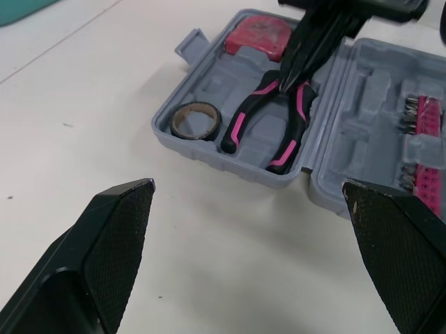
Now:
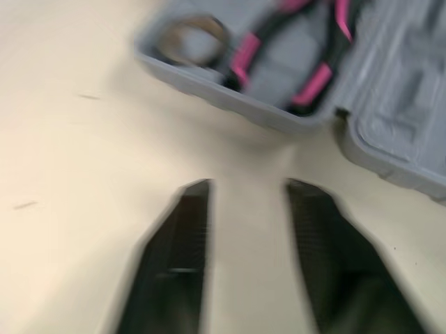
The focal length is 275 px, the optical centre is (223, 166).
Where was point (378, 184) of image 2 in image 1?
[336, 219]
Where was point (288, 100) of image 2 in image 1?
[268, 163]
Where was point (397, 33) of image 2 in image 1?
[336, 116]
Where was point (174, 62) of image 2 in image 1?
[183, 137]
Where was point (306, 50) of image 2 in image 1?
[277, 127]
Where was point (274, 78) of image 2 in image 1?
[256, 147]
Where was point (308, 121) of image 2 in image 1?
[284, 177]
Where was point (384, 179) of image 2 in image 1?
[339, 216]
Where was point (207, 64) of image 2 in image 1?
[207, 137]
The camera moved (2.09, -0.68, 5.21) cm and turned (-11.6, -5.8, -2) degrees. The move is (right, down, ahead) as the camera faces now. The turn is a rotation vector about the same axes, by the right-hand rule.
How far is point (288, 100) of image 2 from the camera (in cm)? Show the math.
Match in image 1: (268, 163)
Lens distortion: small
With the camera's turn undone = (268, 163) rotated by (11.6, 5.8, 2) degrees = (300, 108)
Shift in x = 300 − 288 = 12 px
Pixels from centre = 300 − 223 = 77 px
Depth = (focal length × move right − pixels from centre × move ahead) / shift = (275 × 2.09 − 77 × 5.21) / 12 = (574.75 − 401.17) / 12 = 173.58 / 12 = 14.5 cm
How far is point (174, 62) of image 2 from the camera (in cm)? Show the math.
Match in image 1: (183, 137)
Lens distortion: small
With the camera's turn undone = (183, 137) rotated by (11.6, 5.8, 2) degrees = (212, 78)
Shift in x = 212 − 174 = 38 px
Pixels from centre = 212 − 223 = -11 px
Depth = (focal length × move right − pixels from centre × move ahead) / shift = (275 × 2.09 − (-11) × 5.21) / 38 = (574.75 − (-57.31)) / 38 = 632.06 / 38 = 16.6 cm
